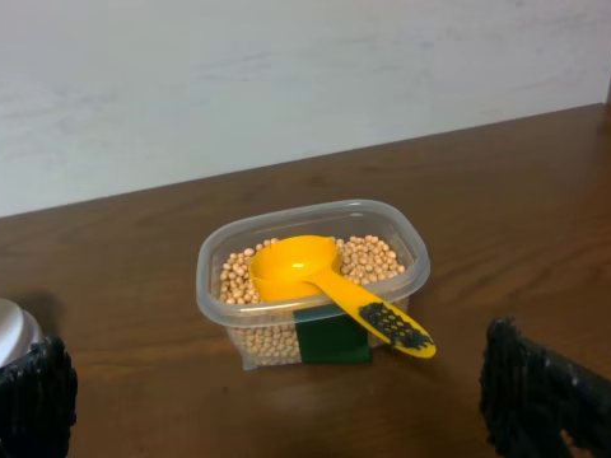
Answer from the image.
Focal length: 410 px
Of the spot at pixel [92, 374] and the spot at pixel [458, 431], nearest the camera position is the spot at pixel [458, 431].
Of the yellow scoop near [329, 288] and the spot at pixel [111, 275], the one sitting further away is the spot at pixel [111, 275].
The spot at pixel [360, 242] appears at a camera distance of 345 millimeters.
